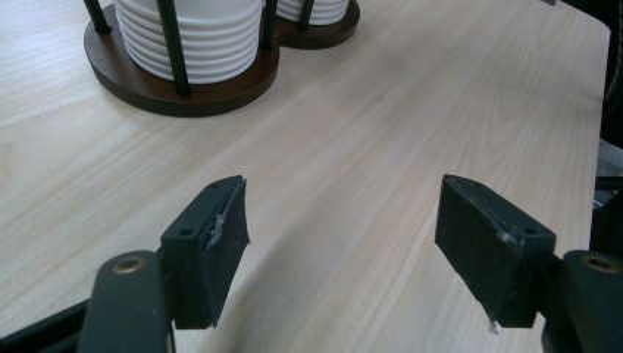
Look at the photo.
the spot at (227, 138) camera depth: 6.6 in
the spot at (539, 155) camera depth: 8.8 in
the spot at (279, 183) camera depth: 6.3 in
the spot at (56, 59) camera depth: 6.8 in
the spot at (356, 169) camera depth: 6.9 in
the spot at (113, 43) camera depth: 6.8 in
